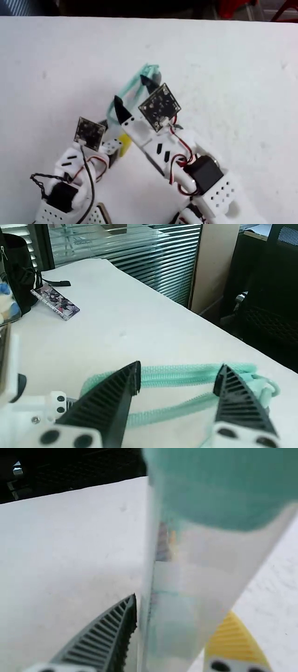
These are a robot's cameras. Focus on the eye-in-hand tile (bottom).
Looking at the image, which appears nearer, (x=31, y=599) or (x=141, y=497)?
(x=31, y=599)

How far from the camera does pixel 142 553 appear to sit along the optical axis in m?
0.309

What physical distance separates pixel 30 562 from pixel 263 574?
325 mm

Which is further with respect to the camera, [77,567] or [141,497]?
[141,497]

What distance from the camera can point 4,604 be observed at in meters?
0.263

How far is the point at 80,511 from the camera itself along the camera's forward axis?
389 millimetres

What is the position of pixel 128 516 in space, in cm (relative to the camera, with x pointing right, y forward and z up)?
(-3.7, 37.3, 8.1)

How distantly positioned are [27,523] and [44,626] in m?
0.217

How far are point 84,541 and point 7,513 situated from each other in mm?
181

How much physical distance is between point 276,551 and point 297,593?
7.2 cm

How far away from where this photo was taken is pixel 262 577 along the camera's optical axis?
271 millimetres

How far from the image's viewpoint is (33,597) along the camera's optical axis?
268 millimetres

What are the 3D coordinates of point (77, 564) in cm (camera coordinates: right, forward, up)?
(-10.2, 30.1, -0.5)

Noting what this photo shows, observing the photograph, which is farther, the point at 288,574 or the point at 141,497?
the point at 141,497

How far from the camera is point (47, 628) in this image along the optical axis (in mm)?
238

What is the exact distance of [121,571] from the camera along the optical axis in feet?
0.943

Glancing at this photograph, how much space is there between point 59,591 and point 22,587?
0.054m

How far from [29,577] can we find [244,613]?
0.280m

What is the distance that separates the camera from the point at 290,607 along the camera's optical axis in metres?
0.239

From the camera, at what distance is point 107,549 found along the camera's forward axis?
0.319m

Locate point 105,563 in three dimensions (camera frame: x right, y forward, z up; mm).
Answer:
(-63, 301, -2)
